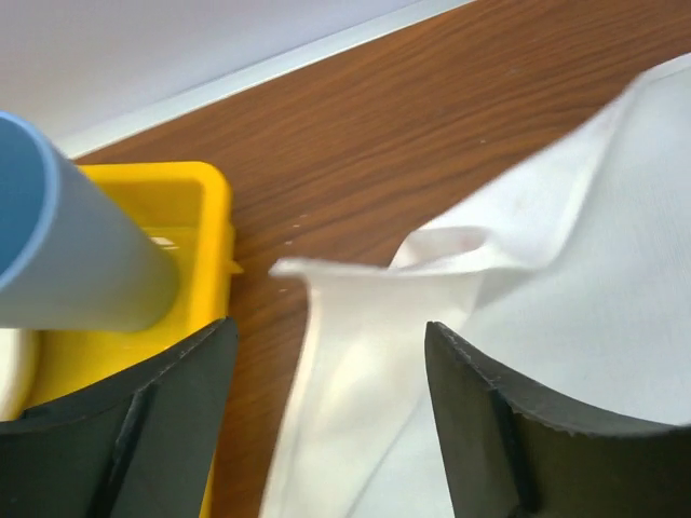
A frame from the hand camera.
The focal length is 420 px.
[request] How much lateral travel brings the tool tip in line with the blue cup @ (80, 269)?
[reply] Left by 10.7 cm
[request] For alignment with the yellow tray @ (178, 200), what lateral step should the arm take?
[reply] Left by 9.6 cm
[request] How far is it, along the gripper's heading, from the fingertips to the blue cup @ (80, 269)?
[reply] About 3.6 cm
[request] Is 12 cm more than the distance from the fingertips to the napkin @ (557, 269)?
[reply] No
